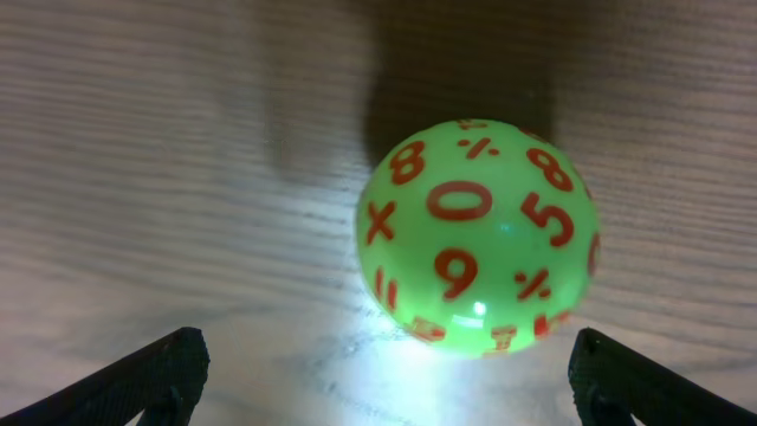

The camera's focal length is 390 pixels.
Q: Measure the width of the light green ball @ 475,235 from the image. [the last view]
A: Approximately 5.7 centimetres.
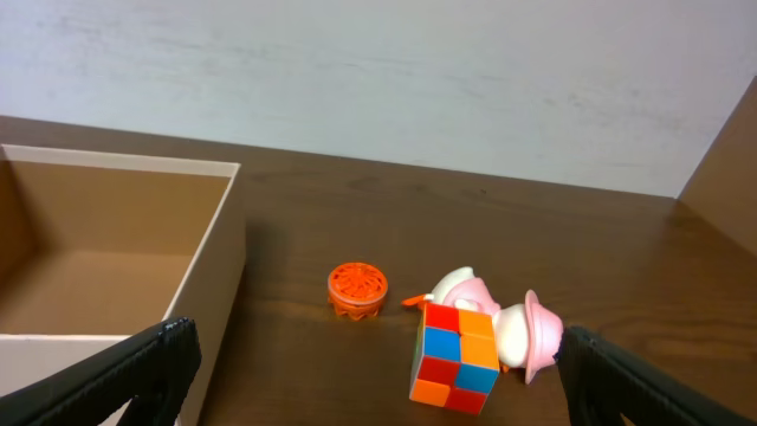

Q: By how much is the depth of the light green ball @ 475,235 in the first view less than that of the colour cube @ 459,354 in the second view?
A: 16.6 centimetres.
